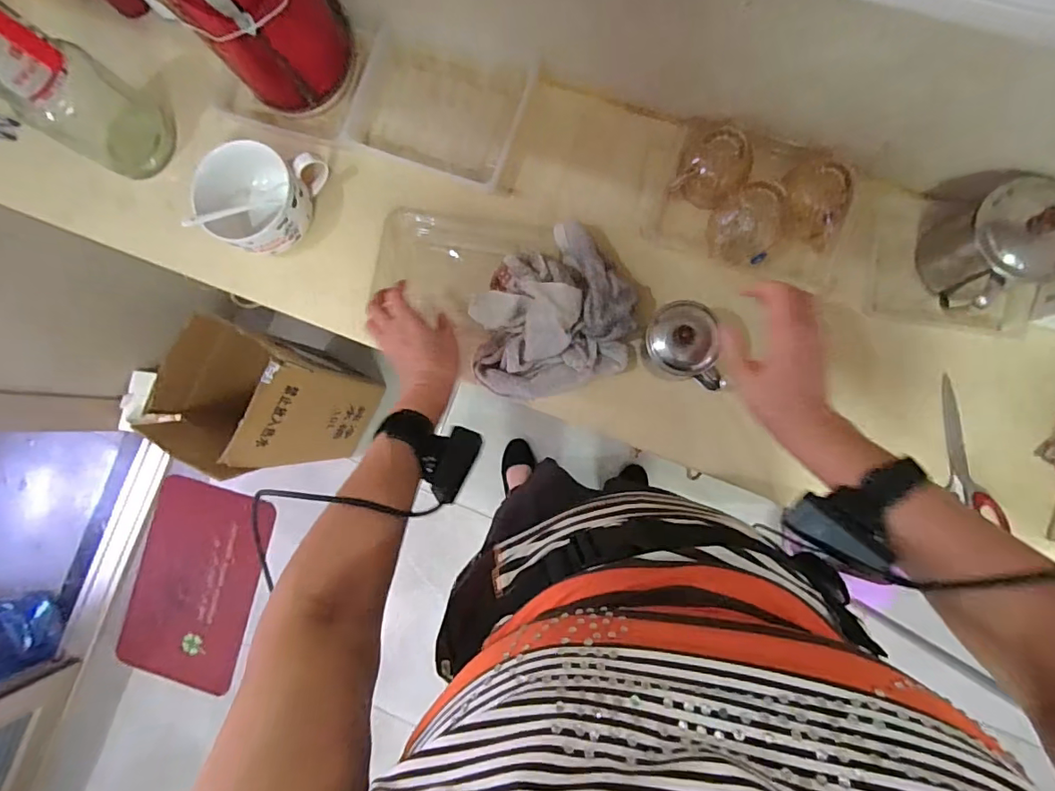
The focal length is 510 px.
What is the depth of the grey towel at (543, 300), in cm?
60.0
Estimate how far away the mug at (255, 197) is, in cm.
65.1
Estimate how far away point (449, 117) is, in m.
0.652
